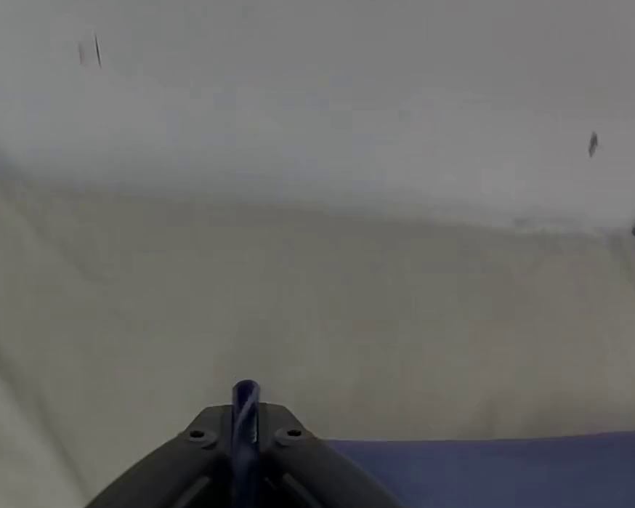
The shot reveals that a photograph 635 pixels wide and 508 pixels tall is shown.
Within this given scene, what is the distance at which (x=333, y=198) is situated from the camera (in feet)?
2.522

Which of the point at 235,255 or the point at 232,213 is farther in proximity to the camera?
the point at 232,213

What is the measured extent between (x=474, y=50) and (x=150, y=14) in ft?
1.805

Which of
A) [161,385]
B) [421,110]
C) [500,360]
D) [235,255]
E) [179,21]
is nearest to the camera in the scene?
[161,385]

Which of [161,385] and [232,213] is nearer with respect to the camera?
[161,385]

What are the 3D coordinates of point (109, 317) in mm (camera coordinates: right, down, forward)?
(-212, 69, 386)

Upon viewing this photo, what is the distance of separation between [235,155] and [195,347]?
44.0 cm

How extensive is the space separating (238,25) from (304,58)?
121mm

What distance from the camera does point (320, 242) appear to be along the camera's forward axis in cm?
56.4

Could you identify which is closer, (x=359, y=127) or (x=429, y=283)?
(x=429, y=283)

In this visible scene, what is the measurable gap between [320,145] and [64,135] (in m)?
0.509

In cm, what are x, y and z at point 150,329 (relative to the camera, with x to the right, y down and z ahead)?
(-16.5, 7.8, 38.6)

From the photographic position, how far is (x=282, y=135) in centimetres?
70.5

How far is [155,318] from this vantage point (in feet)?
1.307

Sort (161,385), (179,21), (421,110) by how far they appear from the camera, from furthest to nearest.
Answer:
(421,110) → (179,21) → (161,385)

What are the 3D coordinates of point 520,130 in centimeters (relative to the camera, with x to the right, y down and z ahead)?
(38.4, -21.8, 69.8)

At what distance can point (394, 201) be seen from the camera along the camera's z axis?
77.2 centimetres

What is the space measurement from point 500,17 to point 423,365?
568 millimetres

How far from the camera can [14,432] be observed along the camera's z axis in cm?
25.6

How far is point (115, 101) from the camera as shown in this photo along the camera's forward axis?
0.659 metres

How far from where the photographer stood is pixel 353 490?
2.90 inches

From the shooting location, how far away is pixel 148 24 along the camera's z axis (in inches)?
22.95

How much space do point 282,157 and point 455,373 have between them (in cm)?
48.1
